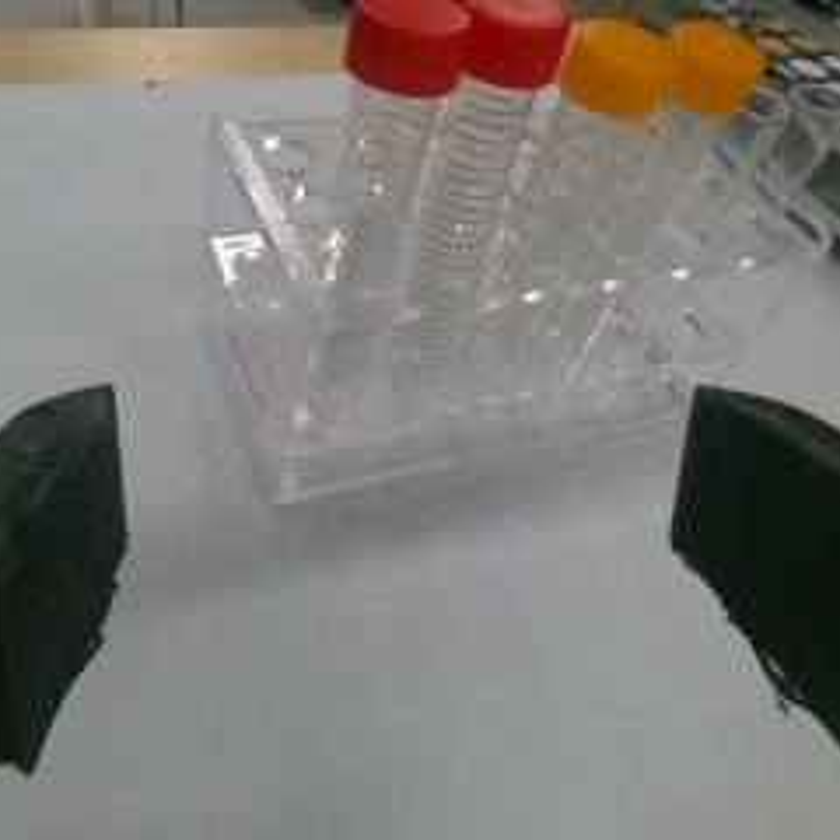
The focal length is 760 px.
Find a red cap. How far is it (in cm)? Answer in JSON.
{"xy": [379, 57], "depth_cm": 12.7}
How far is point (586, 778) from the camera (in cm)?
17.5
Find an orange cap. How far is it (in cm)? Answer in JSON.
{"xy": [715, 57], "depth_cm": 15.1}
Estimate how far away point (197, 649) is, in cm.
18.2
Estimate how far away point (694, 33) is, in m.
0.156
